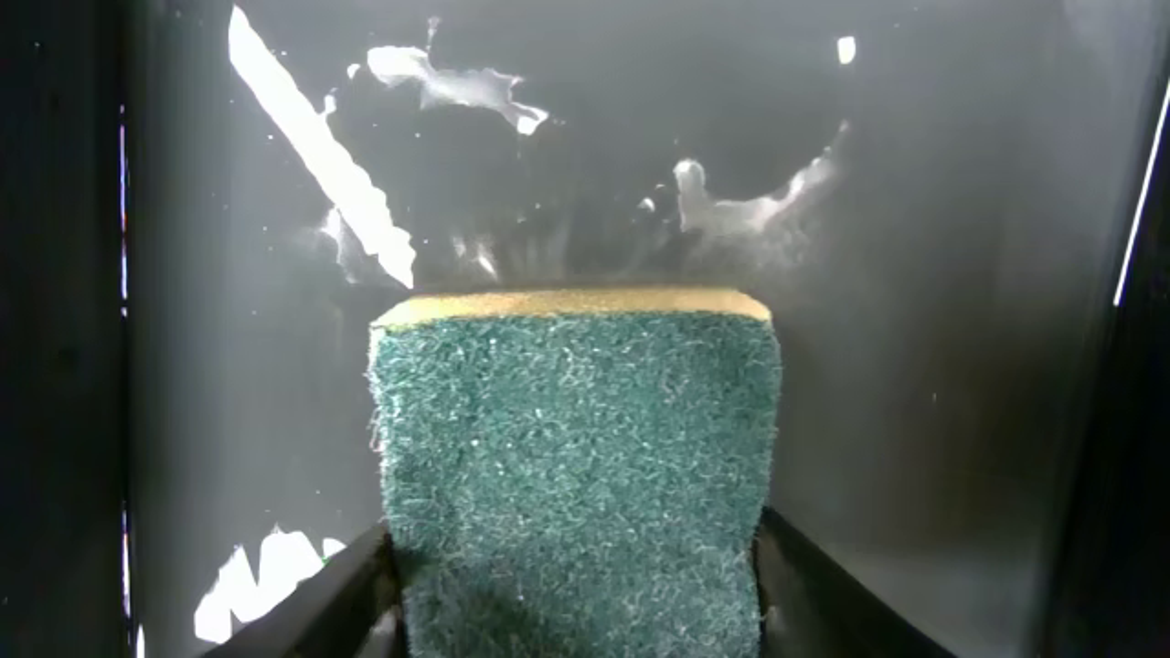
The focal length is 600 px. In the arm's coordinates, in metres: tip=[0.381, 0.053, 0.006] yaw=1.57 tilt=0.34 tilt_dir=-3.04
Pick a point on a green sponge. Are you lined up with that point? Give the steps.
Green sponge: at (578, 403)
Spot straight below the gripper: (580, 539)
Error right in the image ≈ 0.000 m
Error up in the image ≈ 0.026 m
Image right, in the arm's axes = (cos(yaw), sin(yaw)) = (cos(1.57), sin(1.57)) = (0.001, 1.000)
Image up, in the arm's axes = (-sin(yaw), cos(yaw)) = (-1.000, 0.001)
Move = error right × image right + error up × image up = 0.000 × (0.001, 1.000) + 0.026 × (-1.000, 0.001) = (-0.026, 0.000) m
New position = tip + move = (0.381, 0.053) + (-0.026, 0.000) = (0.355, 0.053) m
Length of the move = √((-0.026)² + 0.000²) = 0.026 m
Lined up (within 0.02 m)? 0.026 ≥ 0.02, so no
